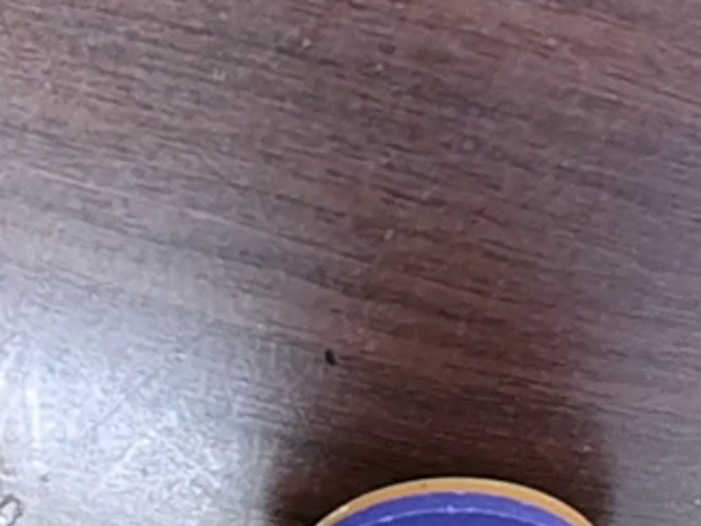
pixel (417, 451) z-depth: 9.8 centimeters.
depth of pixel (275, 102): 8.7 centimeters.
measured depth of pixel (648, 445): 9.7 centimeters.
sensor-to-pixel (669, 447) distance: 9.7 centimeters.
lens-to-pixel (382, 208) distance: 8.9 centimeters.
